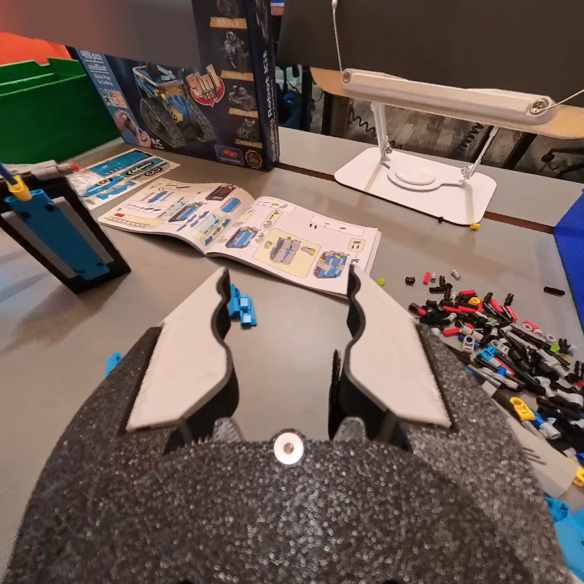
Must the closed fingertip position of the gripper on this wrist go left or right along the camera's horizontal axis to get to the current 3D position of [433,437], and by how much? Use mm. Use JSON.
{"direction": "right", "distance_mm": 34}

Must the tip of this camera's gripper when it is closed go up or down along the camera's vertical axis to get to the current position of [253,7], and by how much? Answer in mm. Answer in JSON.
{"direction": "up", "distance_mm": 301}

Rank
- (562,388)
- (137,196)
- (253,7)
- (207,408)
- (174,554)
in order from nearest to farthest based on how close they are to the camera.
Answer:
(174,554) → (207,408) → (562,388) → (253,7) → (137,196)

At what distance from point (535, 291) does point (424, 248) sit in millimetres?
117

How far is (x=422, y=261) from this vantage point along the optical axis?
289mm

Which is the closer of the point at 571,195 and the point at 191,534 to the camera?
the point at 191,534

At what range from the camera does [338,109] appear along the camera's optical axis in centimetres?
202.8

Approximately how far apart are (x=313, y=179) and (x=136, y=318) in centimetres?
33.4

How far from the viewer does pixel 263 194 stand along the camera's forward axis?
381 mm

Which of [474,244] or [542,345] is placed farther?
[474,244]

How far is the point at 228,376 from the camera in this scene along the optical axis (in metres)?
0.07

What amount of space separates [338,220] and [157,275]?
240 mm

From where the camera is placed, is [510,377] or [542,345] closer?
[510,377]

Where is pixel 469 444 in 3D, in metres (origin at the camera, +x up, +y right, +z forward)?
(-0.035, 0.040, 0.056)

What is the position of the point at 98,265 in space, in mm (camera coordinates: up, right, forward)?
(26, -194, 245)

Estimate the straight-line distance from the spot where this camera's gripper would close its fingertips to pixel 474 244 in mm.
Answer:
281

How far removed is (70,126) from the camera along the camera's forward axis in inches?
17.20

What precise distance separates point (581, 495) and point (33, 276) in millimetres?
508

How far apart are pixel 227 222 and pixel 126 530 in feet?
1.04

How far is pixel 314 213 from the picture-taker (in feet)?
1.11

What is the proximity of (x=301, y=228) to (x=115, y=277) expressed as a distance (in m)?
0.22

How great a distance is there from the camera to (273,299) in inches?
10.00

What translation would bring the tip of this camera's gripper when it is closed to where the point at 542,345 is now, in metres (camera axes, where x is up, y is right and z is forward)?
(-0.062, 0.221, 0.064)

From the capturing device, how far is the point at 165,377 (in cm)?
7.1

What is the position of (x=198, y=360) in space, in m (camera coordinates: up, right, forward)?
(-0.021, -0.029, 0.076)

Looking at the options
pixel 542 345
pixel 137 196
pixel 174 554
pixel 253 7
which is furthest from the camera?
pixel 137 196

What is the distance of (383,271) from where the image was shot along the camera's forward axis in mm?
279
